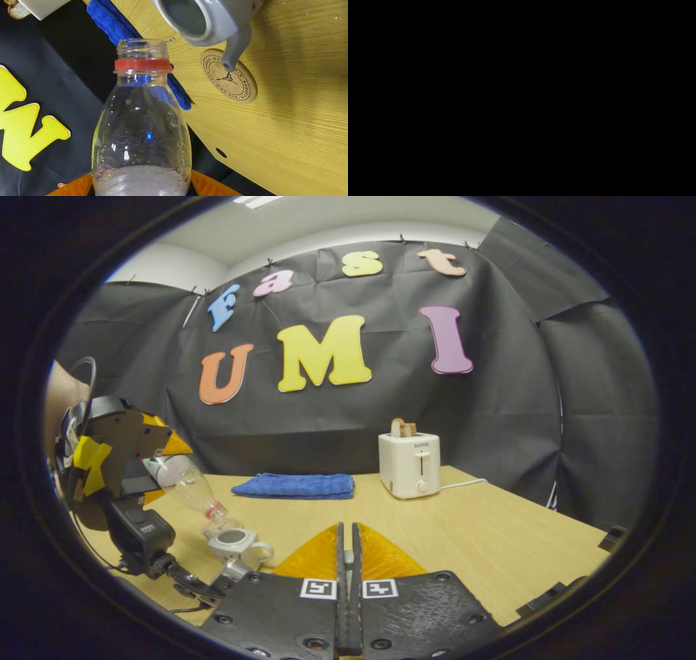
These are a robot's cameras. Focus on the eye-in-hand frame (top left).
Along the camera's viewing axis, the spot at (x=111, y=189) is 9.4 cm out.
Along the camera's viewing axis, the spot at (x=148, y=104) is 9.9 cm out.
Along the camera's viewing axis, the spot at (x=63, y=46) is 53.0 cm out.
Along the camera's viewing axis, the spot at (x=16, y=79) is 47.8 cm out.
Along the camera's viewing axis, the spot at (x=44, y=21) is 46.9 cm out.
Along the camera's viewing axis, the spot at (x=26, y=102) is 51.5 cm out.
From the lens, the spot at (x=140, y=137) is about 9.5 cm away.
